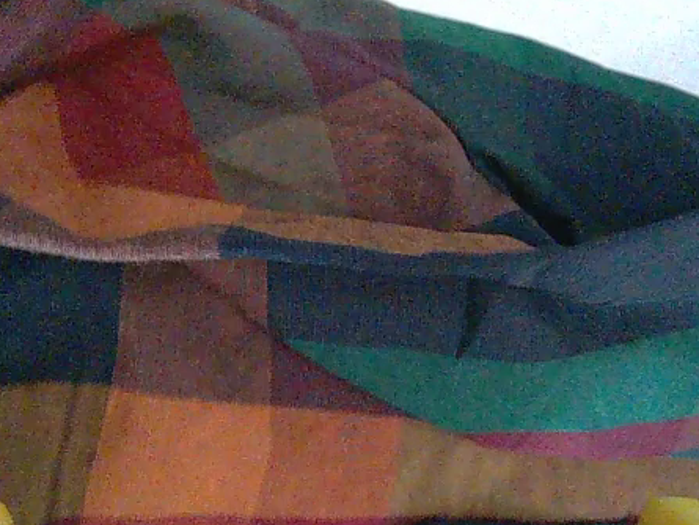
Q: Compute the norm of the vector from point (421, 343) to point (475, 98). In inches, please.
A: Around 3 in
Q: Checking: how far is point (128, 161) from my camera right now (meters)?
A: Around 0.17 m
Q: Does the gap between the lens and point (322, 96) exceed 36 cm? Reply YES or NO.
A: NO
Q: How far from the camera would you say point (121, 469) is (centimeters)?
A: Around 16 cm
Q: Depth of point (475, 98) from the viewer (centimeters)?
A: Around 21 cm
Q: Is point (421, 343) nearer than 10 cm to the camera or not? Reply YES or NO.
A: NO
